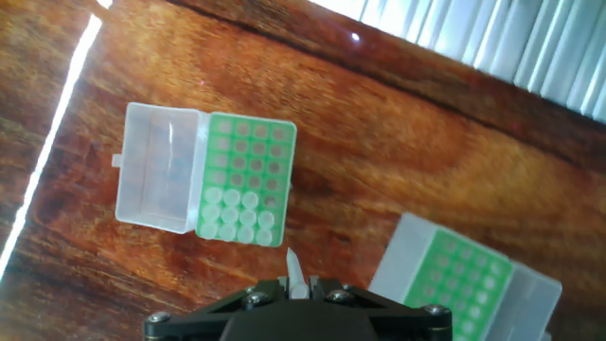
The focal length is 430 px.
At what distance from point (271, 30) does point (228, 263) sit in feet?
0.984

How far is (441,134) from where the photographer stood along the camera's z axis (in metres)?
0.542

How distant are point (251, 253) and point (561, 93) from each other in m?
0.448

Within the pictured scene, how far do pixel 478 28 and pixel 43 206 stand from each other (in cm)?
59.8

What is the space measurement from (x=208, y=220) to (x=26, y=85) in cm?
31.9

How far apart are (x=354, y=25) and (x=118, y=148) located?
1.096ft

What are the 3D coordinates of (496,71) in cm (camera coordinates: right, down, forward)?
(24.6, -12.3, 55.4)

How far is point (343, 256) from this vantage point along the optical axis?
54.8 centimetres

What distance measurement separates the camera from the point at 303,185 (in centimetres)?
54.0

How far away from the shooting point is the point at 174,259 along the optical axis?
0.544 metres

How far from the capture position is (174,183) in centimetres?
49.5

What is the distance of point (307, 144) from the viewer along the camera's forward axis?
54.4cm

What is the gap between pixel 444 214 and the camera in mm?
544

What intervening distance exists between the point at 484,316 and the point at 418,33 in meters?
0.344

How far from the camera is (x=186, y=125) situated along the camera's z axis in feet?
1.669

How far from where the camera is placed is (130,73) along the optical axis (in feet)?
1.768

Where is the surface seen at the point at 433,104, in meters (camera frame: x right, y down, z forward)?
(0.161, -0.078, 0.543)

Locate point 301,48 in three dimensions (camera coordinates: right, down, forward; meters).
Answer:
(-0.005, -0.148, 0.539)
